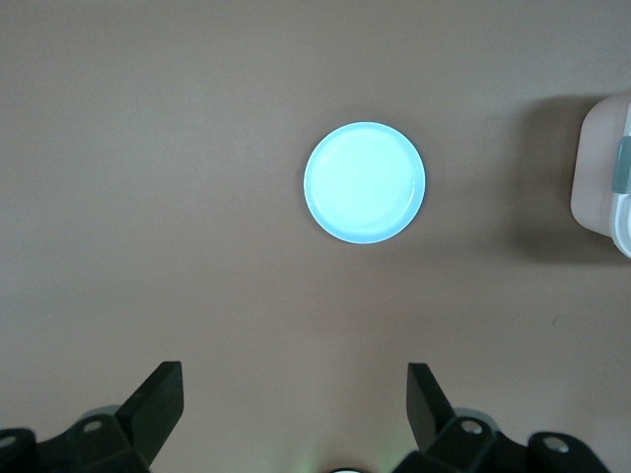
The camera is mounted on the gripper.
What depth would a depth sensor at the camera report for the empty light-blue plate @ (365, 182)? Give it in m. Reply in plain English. The camera is 0.600m from the empty light-blue plate @ (365, 182).
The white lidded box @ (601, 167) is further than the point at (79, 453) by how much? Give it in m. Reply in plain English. The white lidded box @ (601, 167) is 0.401m farther back.
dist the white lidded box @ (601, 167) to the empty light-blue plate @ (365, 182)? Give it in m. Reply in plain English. Roughly 0.316m.
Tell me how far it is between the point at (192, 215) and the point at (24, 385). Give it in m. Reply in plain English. It comes to 0.480m.
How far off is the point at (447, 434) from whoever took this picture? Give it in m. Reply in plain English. It's about 0.105m away.
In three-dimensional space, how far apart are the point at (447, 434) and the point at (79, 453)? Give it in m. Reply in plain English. ~0.095m
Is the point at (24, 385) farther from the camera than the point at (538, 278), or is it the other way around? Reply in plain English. It would be the point at (24, 385).
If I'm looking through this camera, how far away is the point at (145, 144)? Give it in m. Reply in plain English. I'd estimate 0.614m.
